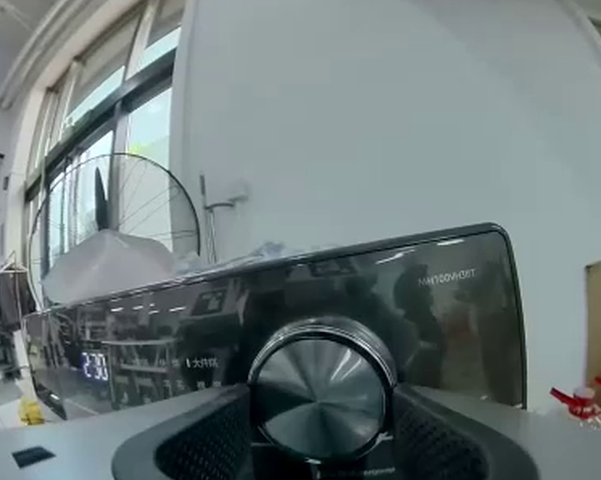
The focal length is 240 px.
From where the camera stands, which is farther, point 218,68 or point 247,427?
point 218,68

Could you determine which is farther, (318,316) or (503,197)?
(503,197)

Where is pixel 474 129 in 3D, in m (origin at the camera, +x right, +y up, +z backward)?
(0.628, 0.426, -0.741)

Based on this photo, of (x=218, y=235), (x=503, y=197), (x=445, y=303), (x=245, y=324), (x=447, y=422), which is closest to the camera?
(x=447, y=422)

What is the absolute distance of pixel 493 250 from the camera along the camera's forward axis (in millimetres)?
97

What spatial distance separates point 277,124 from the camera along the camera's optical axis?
968mm

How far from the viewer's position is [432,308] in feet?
0.324

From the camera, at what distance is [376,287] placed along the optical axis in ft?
0.350

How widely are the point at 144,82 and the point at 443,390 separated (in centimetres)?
239.9

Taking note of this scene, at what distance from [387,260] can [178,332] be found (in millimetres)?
121

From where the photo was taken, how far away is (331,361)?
0.085 meters

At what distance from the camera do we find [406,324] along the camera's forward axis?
10.0 cm

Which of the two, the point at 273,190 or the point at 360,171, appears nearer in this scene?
the point at 360,171

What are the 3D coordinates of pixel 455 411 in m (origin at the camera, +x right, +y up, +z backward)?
(0.046, -0.051, -0.054)

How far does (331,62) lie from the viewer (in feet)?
3.053

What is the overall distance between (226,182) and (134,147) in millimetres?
1246

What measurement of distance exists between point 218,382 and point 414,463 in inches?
4.05

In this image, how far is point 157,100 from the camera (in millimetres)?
1651

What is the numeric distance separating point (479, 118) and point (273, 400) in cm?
107.8

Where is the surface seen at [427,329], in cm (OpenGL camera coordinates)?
(5.8, -4.0, -9.8)

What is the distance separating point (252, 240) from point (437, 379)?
895 mm

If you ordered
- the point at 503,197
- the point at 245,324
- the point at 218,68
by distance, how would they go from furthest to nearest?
the point at 218,68 > the point at 503,197 > the point at 245,324

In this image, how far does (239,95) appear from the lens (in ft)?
3.421
